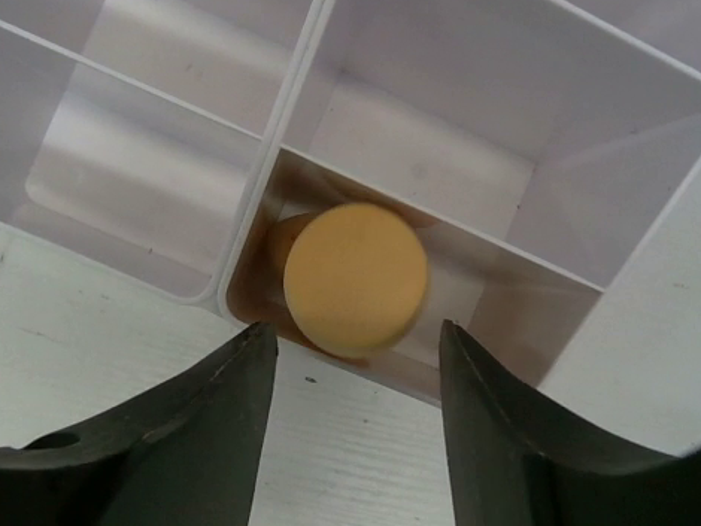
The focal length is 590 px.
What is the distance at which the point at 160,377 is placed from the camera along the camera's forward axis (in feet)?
0.764

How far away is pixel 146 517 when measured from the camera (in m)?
0.070

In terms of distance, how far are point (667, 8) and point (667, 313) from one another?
13.0cm

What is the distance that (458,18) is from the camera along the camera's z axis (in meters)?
0.148

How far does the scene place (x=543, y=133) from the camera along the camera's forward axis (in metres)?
0.201

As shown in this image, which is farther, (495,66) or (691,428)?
(691,428)

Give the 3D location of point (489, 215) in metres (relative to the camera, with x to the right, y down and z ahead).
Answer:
(0.057, -0.020, 0.237)

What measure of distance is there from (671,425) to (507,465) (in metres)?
0.220

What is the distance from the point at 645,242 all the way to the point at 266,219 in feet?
0.341

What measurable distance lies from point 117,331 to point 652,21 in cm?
21.9

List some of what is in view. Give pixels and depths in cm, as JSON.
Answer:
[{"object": "white box", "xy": [321, 55], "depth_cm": 14.4}, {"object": "tan sponge", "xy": [354, 279], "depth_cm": 14.9}]

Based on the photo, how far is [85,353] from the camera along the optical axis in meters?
0.231

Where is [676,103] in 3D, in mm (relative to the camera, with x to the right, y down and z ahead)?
(81, -40, 140)

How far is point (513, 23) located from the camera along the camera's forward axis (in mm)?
138

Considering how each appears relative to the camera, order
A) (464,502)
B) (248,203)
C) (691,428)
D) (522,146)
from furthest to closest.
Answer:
(691,428) > (522,146) > (248,203) > (464,502)

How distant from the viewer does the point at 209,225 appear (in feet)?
0.753

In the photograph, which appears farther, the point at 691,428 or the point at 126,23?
the point at 691,428

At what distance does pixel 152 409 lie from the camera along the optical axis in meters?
0.091
